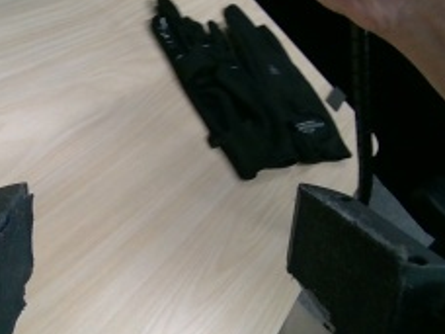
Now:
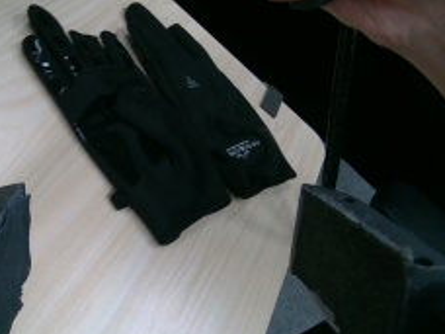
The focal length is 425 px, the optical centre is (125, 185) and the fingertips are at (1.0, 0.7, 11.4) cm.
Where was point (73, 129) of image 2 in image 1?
[183, 86]
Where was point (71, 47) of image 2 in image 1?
[185, 28]
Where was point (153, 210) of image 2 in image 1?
[239, 153]
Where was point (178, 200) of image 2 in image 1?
[258, 150]
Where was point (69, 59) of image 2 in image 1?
[184, 35]
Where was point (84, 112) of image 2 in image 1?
[193, 75]
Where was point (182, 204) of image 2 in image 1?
[261, 153]
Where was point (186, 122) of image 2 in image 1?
[267, 96]
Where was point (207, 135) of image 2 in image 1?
[283, 111]
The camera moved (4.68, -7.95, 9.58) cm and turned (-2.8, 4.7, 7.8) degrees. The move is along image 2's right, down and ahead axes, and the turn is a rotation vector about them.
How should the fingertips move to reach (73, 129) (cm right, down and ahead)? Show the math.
Match in image 1: (183, 86)
Lens distortion: small
Without the rotation = (183, 86) rotated by (2.8, -4.7, -7.8) degrees = (133, 60)
Parallax in y = 60 − 129 = -69 px
Pixels from centre = 60 − 185 = -125 px
Depth = (focal length × move down − pixels from centre × move ahead) ÷ parallax = (425 × (-7.95) − (-125) × 9.58) ÷ (-69) = (-3378.75 − (-1197.5)) ÷ (-69) = -2181.25 ÷ (-69) = 31.6 cm
Right of the camera = (x − centre x) × depth ÷ focal length = (73 − 125) × 31.6 ÷ 425 = -3.9 cm
Down from the camera = (y − centre y) × depth ÷ focal length = (129 − 185) × 31.6 ÷ 425 = -4.2 cm
Offset = (right, down, depth) − fingertips = (-3.9, -4.2, 31.6) − (1.0, 0.7, 11.4) = (-4.9, -4.9, 20.2) cm
Between the fingers? no
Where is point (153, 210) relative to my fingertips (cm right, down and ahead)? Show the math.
Match in image 1: (239, 153)
Lens distortion: small
Without the rotation = (239, 153) rotated by (2.8, -4.7, -7.8) degrees = (196, 120)
Parallax in y = 120 − 210 = -90 px
Pixels from centre = 120 − 185 = -65 px
Depth = (focal length × move down − pixels from centre × move ahead) ÷ parallax = (425 × (-7.95) − (-65) × 9.58) ÷ (-90) = (-3378.75 − (-622.7)) ÷ (-90) = -2756.05 ÷ (-90) = 30.6 cm
Right of the camera = (x − centre x) × depth ÷ focal length = (153 − 125) × 30.6 ÷ 425 = 2.0 cm
Down from the camera = (y − centre y) × depth ÷ focal length = (210 − 185) × 30.6 ÷ 425 = 1.8 cm
Offset = (right, down, depth) − fingertips = (2.0, 1.8, 30.6) − (1.0, 0.7, 11.4) = (1.0, 1.1, 19.2) cm
Between the fingers? no
